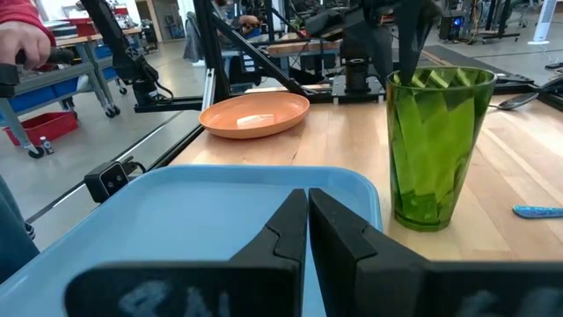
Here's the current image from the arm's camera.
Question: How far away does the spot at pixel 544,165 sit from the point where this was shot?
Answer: 15.2 inches.

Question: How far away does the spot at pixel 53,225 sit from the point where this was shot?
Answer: 74.1 inches.

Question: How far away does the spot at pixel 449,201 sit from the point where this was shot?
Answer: 11.4 inches.

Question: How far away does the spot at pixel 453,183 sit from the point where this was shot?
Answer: 11.0 inches.

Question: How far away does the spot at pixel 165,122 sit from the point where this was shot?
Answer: 122.6 inches.

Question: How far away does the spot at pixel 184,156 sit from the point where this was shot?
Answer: 21.4 inches.

